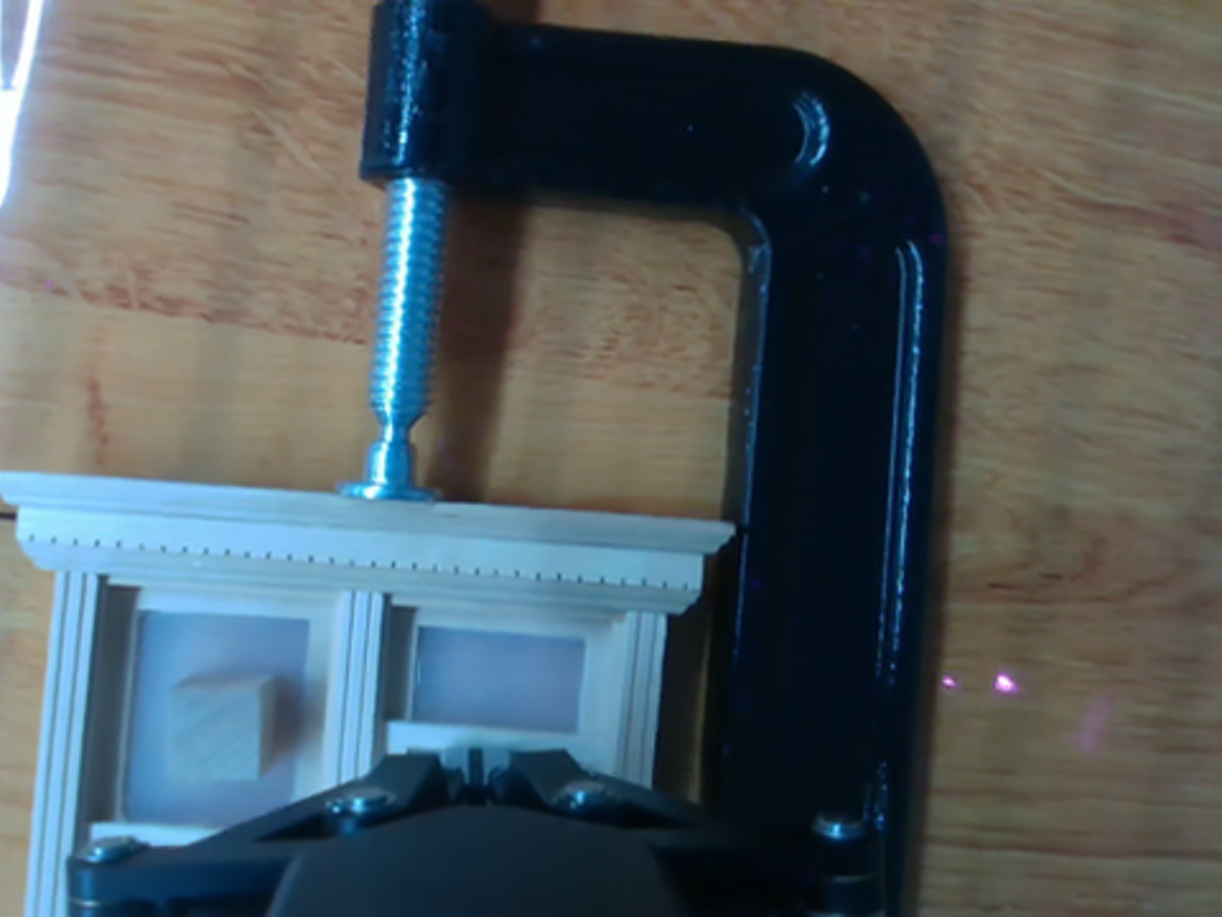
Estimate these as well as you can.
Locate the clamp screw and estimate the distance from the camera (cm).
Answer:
<408, 332>, 25.0 cm
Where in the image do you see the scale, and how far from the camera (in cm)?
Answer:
not in the image
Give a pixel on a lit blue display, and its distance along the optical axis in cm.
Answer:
not in the image
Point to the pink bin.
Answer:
not in frame
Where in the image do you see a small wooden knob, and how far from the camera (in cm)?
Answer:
<222, 722>, 25.0 cm
